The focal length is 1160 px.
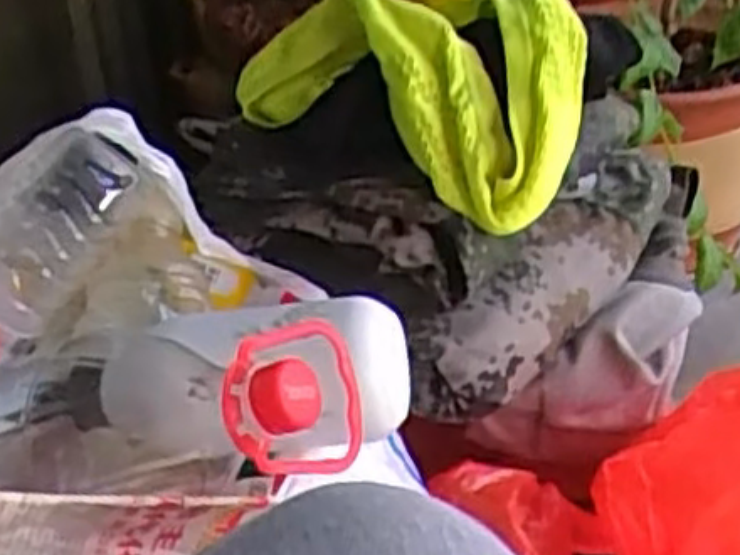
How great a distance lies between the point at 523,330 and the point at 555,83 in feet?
0.52

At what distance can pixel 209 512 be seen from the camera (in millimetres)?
491

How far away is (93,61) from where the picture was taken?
119.2 centimetres

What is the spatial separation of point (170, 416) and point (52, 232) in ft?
0.48

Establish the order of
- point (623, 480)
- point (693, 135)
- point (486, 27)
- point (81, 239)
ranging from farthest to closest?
point (693, 135)
point (486, 27)
point (623, 480)
point (81, 239)

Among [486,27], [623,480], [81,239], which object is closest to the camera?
[81,239]

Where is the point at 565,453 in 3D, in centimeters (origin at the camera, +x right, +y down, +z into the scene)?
(14.0, 12.6, 83.0)

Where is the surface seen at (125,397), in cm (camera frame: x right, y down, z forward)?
(-12.8, 6.3, 61.1)

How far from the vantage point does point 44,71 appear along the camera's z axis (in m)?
1.19

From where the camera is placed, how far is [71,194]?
0.65 metres

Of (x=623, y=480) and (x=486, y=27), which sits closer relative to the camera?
(x=623, y=480)

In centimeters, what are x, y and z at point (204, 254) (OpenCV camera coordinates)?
(-10.9, -1.5, 76.4)

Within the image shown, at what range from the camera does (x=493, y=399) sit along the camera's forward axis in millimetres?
732

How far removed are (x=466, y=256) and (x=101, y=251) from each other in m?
0.22

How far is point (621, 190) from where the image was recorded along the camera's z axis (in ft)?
2.86

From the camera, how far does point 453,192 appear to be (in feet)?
2.51

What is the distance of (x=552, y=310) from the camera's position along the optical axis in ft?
2.54

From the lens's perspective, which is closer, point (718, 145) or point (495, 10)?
point (495, 10)

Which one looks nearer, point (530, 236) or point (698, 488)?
point (698, 488)

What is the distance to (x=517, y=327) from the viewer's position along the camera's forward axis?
738mm

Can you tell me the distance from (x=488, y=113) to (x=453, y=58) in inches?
1.69

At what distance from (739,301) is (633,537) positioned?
0.57m

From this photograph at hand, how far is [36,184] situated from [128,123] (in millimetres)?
72
